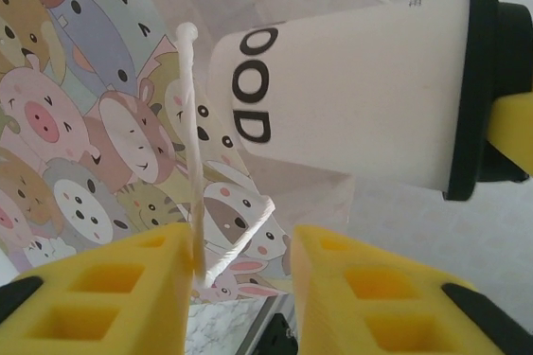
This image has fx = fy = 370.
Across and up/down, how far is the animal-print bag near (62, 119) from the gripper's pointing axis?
Shift 10.2 cm left and 2.5 cm down.
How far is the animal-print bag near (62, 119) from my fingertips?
About 15.3 cm from the animal-print bag near (62, 119).
